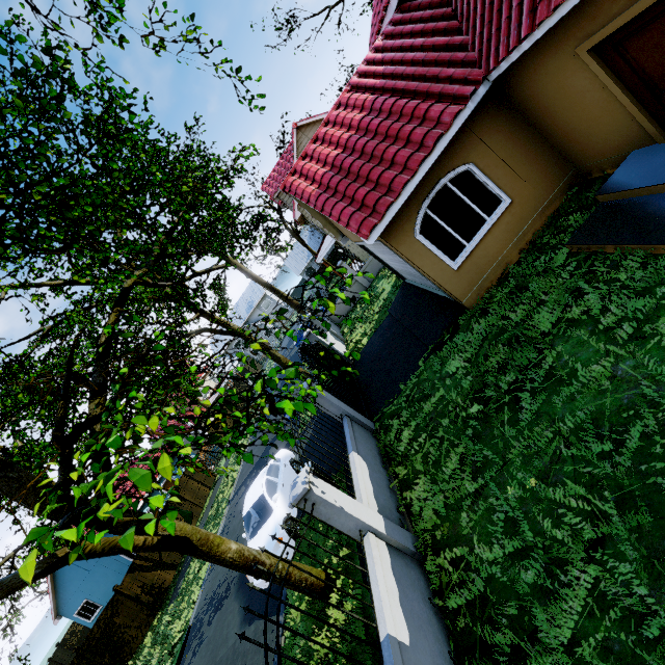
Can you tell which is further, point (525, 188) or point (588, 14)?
point (525, 188)

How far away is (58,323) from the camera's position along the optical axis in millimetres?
14984

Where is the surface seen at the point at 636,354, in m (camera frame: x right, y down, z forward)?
(3.86, 0.28, 4.23)

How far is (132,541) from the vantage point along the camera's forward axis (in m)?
1.57

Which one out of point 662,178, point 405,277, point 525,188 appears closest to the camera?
point 662,178

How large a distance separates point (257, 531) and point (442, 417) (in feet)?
22.5

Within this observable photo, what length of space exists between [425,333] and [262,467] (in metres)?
12.2

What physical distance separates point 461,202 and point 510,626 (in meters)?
7.64

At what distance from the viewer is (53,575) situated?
24.5 metres

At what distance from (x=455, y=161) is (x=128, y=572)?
76.6ft

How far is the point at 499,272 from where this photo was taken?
821 centimetres

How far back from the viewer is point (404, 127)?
7.54 m

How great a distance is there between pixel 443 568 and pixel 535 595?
4.83ft

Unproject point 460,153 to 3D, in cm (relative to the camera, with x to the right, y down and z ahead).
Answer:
(289, -403, 748)

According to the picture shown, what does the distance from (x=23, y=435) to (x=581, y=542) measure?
1139cm

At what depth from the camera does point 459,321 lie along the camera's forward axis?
855cm

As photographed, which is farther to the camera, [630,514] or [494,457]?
[494,457]

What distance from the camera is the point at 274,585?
920 centimetres

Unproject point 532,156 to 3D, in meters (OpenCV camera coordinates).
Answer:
(4.56, -4.01, 7.58)

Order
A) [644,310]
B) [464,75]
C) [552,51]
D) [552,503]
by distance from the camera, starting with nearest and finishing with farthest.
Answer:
[552,503]
[644,310]
[552,51]
[464,75]

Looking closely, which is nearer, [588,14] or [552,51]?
[588,14]

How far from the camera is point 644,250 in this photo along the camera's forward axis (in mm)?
5133

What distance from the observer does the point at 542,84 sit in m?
6.32
